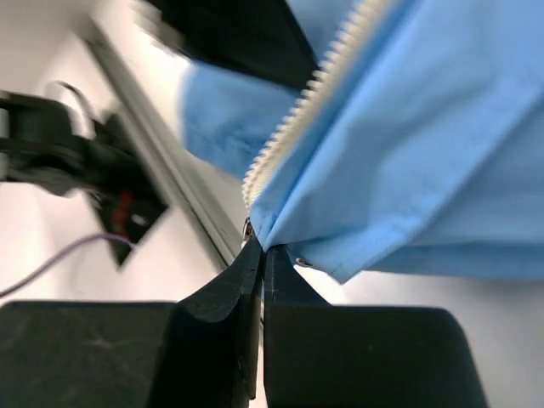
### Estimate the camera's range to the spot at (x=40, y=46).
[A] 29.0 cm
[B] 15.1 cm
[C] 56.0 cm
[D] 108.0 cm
C

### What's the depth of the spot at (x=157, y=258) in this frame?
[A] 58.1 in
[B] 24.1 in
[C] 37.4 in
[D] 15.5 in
D

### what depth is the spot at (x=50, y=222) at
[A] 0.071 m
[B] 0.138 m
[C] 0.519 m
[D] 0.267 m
C

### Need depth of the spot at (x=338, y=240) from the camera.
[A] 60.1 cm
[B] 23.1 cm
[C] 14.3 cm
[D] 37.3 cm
C

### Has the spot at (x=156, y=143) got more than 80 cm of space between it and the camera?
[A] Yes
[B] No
B

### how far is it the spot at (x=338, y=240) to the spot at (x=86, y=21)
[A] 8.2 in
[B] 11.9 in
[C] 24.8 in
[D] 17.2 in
C

